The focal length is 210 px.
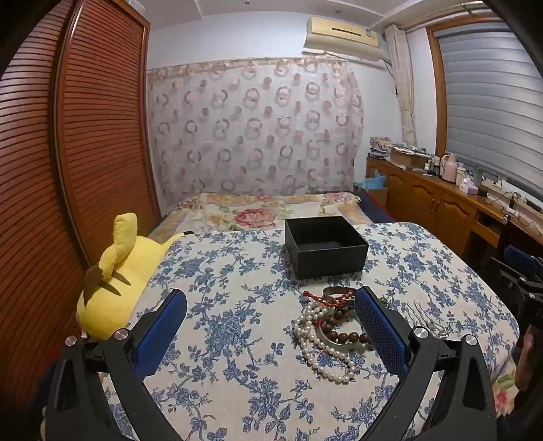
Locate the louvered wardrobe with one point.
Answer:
(78,142)

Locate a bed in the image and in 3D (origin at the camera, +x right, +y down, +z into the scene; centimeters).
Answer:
(258, 212), at (-8.4, -11.8, 134.1)

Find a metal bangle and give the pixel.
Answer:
[336,291]

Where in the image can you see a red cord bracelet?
(319, 299)

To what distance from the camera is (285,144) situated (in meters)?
2.062

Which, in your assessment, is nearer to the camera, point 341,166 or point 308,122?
point 308,122

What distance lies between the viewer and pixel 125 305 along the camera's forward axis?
1.349 feet

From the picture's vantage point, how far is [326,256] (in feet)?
1.078

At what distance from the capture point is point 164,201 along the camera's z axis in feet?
7.223

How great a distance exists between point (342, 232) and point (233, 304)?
273mm

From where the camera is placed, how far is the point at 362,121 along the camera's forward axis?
77.27 inches

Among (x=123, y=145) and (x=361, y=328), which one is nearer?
(x=361, y=328)

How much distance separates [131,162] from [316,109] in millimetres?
1829

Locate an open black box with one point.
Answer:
(324, 246)

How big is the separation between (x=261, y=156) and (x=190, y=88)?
1.095 metres

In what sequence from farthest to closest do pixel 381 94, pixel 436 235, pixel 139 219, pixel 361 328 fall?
pixel 381 94 → pixel 436 235 → pixel 139 219 → pixel 361 328

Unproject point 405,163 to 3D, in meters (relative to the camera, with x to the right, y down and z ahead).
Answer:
(1.235, -0.620, 1.552)

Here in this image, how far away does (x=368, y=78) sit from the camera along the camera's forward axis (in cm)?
173.7

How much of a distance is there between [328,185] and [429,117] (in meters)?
1.438

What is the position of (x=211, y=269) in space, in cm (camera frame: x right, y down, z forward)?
(-11.3, 7.3, 38.0)

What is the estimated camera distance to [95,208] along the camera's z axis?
0.633 meters

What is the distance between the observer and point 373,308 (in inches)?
3.34

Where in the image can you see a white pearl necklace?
[319,353]
